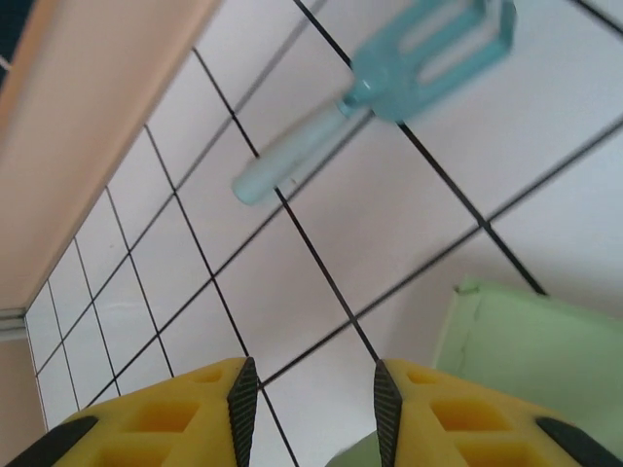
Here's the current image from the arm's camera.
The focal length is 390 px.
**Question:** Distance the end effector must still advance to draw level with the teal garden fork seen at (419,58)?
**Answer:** Roughly 18.3 centimetres.

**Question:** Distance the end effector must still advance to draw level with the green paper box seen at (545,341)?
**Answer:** Roughly 7.6 centimetres.

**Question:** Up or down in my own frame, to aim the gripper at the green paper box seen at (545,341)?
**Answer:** Down.

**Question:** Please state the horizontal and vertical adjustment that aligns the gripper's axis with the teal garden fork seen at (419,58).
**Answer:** 6.3 centimetres to the right; 6.5 centimetres up.

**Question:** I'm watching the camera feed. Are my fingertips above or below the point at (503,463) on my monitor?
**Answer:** Above.

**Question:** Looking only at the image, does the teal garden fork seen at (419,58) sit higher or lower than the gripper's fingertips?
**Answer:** Higher.

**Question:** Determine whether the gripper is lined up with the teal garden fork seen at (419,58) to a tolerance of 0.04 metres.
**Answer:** No.

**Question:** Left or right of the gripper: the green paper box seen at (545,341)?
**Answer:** Right.

